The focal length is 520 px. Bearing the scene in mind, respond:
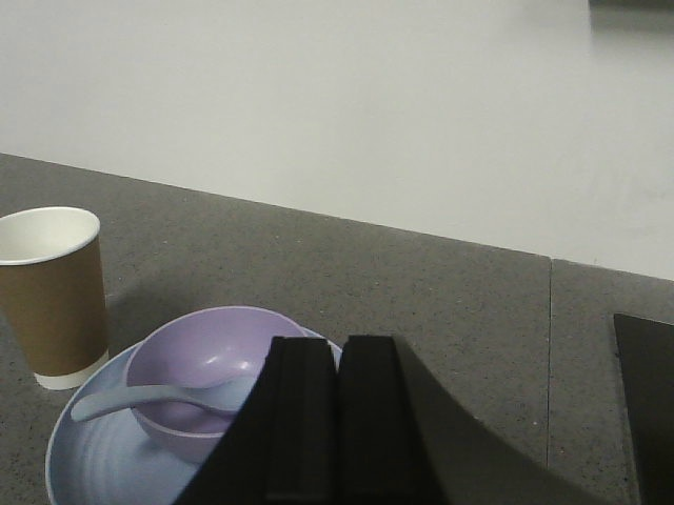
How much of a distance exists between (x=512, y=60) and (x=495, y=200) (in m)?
0.164

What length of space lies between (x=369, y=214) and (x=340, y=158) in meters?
0.086

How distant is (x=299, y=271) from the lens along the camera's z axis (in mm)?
596

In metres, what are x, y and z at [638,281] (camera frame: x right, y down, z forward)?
(0.343, 0.054, 0.608)

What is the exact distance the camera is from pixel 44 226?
1.417 feet

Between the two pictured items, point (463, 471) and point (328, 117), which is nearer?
point (463, 471)

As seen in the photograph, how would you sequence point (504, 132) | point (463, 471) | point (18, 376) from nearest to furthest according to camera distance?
point (463, 471) < point (18, 376) < point (504, 132)

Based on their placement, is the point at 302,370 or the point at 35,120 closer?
the point at 302,370

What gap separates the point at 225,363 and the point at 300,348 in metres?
0.342

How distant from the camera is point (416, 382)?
9.4 centimetres

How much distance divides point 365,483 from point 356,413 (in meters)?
0.016

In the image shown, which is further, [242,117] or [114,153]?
[114,153]

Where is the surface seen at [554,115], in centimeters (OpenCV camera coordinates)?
(23.5, -13.2, 58.0)

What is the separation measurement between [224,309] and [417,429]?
0.365m

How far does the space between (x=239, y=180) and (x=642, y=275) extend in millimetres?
538

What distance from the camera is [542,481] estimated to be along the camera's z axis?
0.220 ft

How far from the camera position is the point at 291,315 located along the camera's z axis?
0.524 m

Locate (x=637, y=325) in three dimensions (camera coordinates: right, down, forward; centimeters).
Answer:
(29.4, 9.0, 52.4)

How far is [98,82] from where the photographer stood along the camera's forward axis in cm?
77.6

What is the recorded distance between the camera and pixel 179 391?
354 millimetres

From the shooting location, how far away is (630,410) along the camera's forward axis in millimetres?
424

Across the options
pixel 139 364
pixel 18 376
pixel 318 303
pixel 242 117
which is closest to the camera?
pixel 139 364

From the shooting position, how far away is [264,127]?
0.713 m
